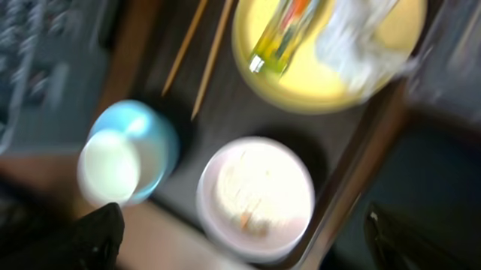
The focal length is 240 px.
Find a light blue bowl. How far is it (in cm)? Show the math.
Position in the image: (129, 118)
Edge pixels: (114, 104), (160, 181)
Size in pixels = sqrt((160 - 114)**2 + (181 - 104)**2) = 90 px
Actual size ~ 11.3 cm
Distance = focal length * actual size / size in pixels = 240 * 11.3 / 90 = 30.1 cm
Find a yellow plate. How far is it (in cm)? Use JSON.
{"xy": [308, 92], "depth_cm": 27.2}
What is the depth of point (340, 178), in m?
0.265
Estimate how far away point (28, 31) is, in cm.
39.1
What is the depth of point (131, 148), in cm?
24.6
